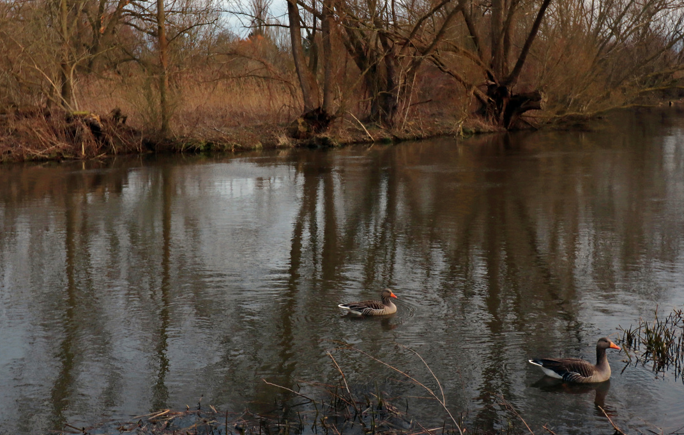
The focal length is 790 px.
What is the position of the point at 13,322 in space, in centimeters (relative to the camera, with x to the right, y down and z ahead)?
(-299, 95, 726)

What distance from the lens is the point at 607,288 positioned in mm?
8288

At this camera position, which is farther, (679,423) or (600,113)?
(600,113)

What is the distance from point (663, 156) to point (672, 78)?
975 inches

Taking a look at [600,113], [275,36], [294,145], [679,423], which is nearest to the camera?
[679,423]

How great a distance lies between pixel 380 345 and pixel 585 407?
1.79 meters

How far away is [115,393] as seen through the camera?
565cm

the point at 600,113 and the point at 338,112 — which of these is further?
the point at 600,113

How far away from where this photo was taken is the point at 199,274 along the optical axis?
8.88m

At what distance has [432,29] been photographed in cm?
2596

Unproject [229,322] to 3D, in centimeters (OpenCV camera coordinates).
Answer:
(-101, 94, 717)

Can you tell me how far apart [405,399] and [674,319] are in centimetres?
301

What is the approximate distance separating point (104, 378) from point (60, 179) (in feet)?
38.7

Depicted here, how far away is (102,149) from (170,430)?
1732cm

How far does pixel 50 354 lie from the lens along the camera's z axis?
6.45 meters

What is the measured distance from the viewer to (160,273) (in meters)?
8.97

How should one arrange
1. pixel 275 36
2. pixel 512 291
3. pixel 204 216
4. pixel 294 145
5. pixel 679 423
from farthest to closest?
pixel 275 36
pixel 294 145
pixel 204 216
pixel 512 291
pixel 679 423

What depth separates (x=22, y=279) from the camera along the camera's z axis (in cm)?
876

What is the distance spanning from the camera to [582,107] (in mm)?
32267

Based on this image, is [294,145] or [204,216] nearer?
[204,216]

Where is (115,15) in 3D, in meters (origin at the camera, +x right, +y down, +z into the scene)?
(-8.30, -7.40, 28.49)

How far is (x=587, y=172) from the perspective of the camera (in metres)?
17.8

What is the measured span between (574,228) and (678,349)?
5.09 meters
